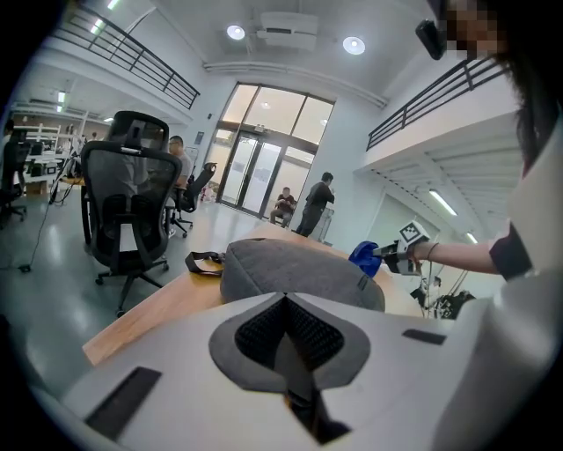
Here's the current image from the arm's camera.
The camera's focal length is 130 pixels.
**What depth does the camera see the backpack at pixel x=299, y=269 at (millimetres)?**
190 millimetres.

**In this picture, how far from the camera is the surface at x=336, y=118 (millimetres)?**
3150 millimetres.

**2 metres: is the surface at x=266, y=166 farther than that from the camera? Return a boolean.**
True

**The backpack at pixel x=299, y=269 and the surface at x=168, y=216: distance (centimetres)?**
113.7 centimetres.

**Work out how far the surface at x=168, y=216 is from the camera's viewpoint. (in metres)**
0.845 metres.

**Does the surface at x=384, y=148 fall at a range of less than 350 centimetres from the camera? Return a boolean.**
True

